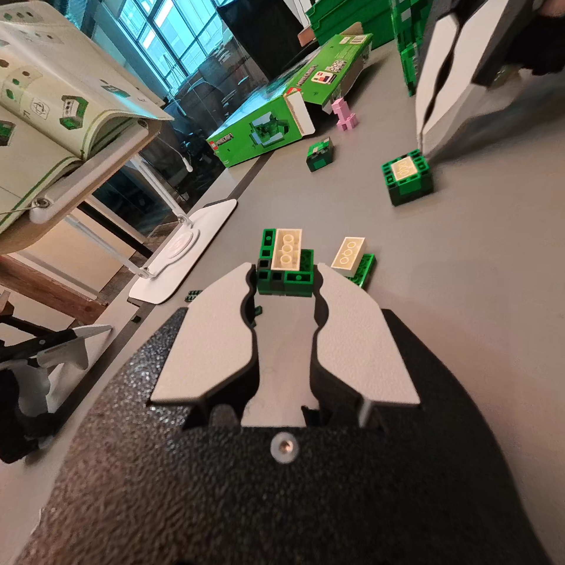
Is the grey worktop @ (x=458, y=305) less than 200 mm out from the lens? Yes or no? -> yes
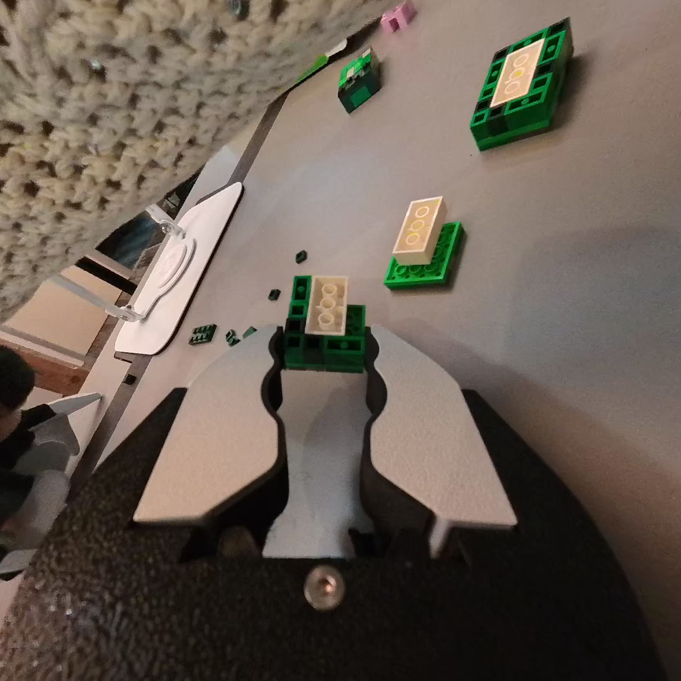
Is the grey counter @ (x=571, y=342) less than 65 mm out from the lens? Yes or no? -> no
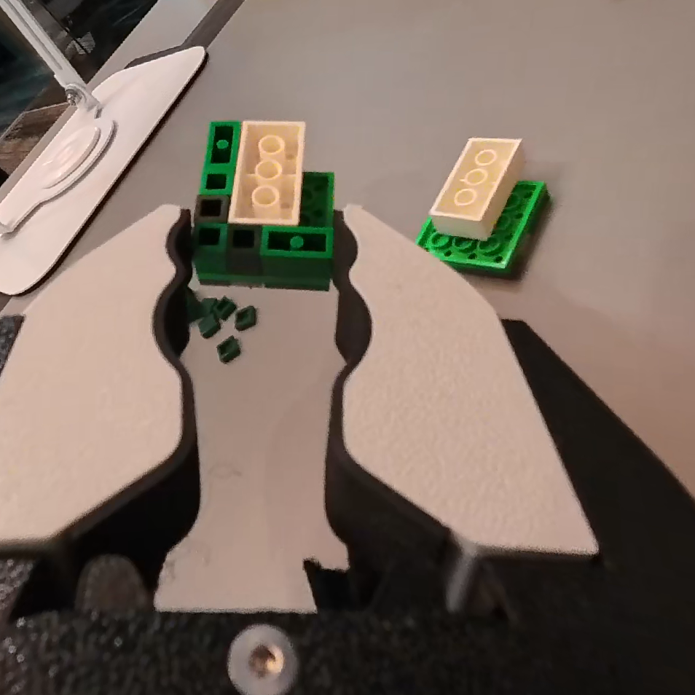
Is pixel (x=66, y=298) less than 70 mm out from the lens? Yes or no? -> no
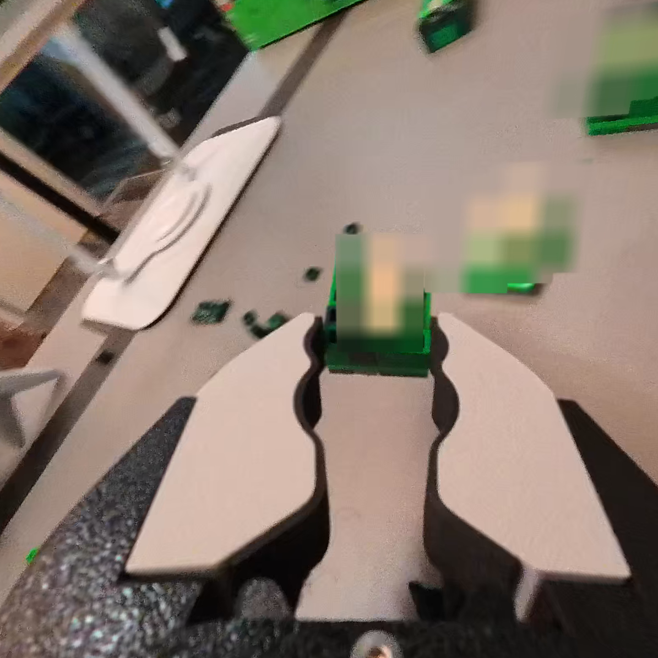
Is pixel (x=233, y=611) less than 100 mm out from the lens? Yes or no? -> yes
